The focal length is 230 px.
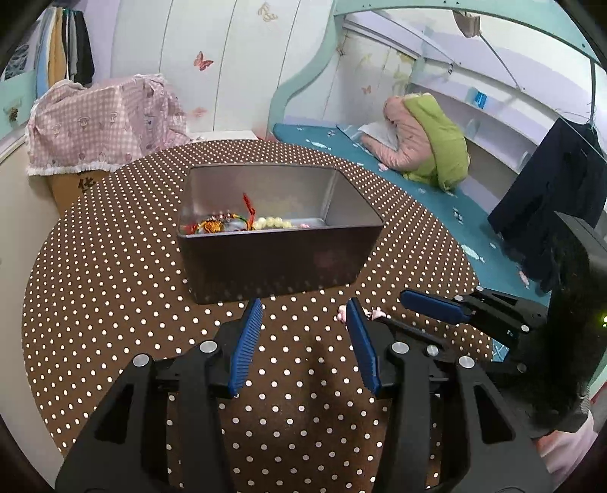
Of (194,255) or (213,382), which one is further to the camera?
(194,255)

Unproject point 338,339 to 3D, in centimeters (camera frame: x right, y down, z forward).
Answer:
(2.7, 7.1, 16.3)

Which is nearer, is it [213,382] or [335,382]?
[213,382]

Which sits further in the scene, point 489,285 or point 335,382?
point 489,285

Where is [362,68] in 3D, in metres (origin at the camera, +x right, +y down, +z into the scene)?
(0.443, -1.318, 1.342)

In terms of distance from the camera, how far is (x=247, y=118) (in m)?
1.384

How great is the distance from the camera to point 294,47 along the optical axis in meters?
1.115

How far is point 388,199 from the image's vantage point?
1.144 feet

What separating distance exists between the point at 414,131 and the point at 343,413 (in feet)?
4.574

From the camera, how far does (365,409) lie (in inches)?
4.84

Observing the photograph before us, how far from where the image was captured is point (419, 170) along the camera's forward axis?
1196 millimetres

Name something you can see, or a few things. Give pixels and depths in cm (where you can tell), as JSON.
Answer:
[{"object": "metal box", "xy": [277, 258], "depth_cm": 14.9}, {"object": "pale bead strand", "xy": [273, 223]}, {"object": "round brown polka-dot table", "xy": [114, 296], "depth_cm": 14.1}, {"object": "dark garment", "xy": [546, 197]}]

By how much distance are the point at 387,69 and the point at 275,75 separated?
92.6 cm

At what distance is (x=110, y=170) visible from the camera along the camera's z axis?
596 millimetres

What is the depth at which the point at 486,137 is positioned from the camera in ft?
3.518

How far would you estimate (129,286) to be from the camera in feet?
0.499

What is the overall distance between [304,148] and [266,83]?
1205 mm

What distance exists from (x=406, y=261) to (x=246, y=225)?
0.178 metres
